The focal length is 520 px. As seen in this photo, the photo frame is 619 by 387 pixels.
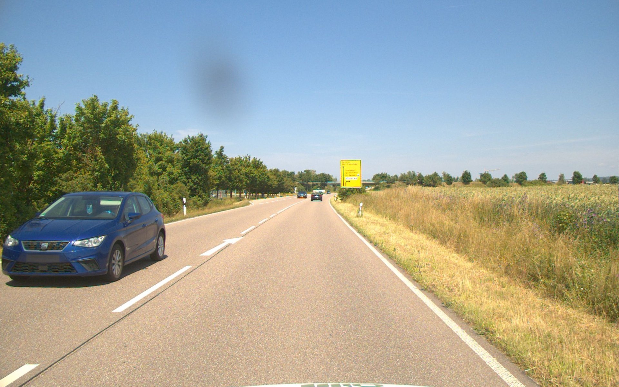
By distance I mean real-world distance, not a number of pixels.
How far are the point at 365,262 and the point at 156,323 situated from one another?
6.16 metres

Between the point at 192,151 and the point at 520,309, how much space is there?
3699cm

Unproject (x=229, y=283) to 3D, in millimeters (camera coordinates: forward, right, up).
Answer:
(8647, -1409, -1472)

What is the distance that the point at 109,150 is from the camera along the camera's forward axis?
23.3m

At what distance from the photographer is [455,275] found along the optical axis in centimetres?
942

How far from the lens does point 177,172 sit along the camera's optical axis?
134ft

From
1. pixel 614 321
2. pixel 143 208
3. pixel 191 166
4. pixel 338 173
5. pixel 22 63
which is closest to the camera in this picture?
pixel 614 321

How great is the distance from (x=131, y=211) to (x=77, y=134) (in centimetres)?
1283

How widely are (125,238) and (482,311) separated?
635 cm

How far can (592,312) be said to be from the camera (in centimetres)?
737

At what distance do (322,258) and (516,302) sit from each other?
18.4 ft

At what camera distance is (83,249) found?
9178 millimetres

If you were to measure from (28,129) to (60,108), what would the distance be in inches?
234

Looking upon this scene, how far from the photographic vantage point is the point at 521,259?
10.6m

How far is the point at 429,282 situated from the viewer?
8.49 metres

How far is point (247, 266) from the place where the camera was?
414 inches

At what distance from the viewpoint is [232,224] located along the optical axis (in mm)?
23167

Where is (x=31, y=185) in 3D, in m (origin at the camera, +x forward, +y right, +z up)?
(21.41, -11.65, 0.17)

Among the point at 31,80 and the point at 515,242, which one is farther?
the point at 31,80

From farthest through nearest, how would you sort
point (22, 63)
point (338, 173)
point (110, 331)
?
point (338, 173) → point (22, 63) → point (110, 331)

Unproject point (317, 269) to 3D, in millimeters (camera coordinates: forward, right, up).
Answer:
(10345, 51, -1496)

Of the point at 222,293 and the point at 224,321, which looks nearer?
the point at 224,321
